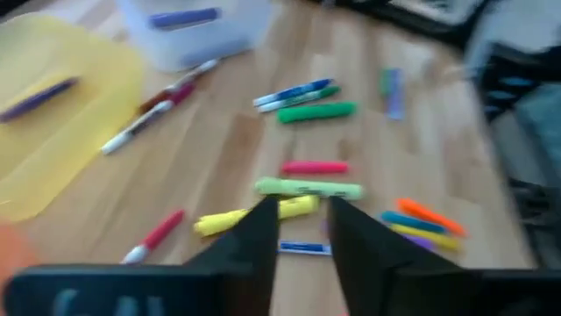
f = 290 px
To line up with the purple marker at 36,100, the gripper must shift left.
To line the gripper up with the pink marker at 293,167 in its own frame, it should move 0.001 m right and 0.064 m down.
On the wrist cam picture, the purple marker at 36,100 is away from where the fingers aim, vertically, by 0.015 m up.
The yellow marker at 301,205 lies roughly 0.187 m from the fingertips.
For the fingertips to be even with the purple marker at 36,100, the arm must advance 0.201 m.
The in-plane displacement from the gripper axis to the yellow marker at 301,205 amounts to 0.008 m right and 0.088 m down.
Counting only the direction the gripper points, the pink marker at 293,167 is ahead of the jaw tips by 0.212 m.
